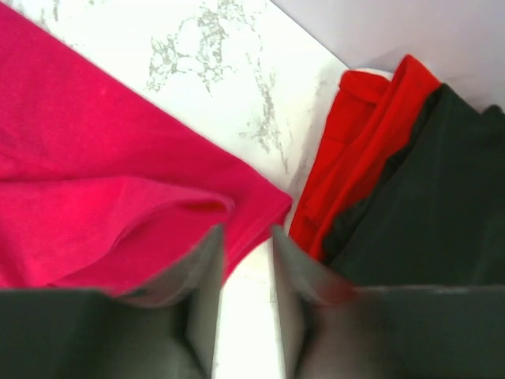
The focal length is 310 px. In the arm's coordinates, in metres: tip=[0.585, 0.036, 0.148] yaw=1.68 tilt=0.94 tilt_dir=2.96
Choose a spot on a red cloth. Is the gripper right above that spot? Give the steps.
Red cloth: at (113, 189)
Spot straight below the gripper: (194, 217)
Error right in the picture: about -0.064 m
Error up in the picture: about 0.024 m
Picture right, in the arm's axes = (cos(yaw), sin(yaw)) = (cos(1.68), sin(1.68)) = (-0.109, 0.994)
Picture up, in the arm's axes = (-sin(yaw), cos(yaw)) = (-0.994, -0.109)
Move = error right * picture right + error up * picture up = -0.064 * (-0.109, 0.994) + 0.024 * (-0.994, -0.109) = (-0.017, -0.066) m
Goal = tip + move = (0.585, 0.036) + (-0.017, -0.066) = (0.568, -0.030) m
Length of the move = sqrt((-0.017)^2 + (-0.066)^2) = 0.068 m
Lined up (within 0.02 m)? 0.068 >= 0.02, so no
